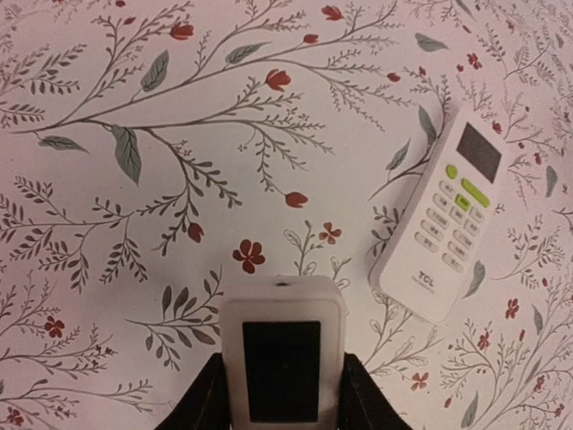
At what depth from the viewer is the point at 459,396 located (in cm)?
17.0

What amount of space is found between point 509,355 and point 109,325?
0.908 feet

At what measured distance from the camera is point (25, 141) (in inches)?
5.80

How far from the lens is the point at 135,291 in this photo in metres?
0.150

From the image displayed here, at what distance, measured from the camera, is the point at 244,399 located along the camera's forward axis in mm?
69

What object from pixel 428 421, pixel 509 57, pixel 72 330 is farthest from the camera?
pixel 509 57

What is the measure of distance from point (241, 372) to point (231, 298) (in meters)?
0.021

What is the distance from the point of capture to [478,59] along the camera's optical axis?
0.206 m

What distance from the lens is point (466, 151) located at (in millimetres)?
172

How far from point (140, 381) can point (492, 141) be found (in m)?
0.269

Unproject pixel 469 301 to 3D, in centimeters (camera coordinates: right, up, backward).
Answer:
(12.3, -5.9, -17.8)

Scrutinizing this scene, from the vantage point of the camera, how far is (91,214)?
15.1 centimetres

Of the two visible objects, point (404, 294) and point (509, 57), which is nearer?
point (404, 294)

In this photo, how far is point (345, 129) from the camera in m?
0.178

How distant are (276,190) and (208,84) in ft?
0.249

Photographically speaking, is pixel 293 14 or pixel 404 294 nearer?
pixel 404 294

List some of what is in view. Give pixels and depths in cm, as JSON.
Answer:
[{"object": "dark screen", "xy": [282, 360], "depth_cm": 7.8}]

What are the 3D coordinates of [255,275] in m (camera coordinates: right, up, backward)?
(-0.016, -0.032, -0.161)
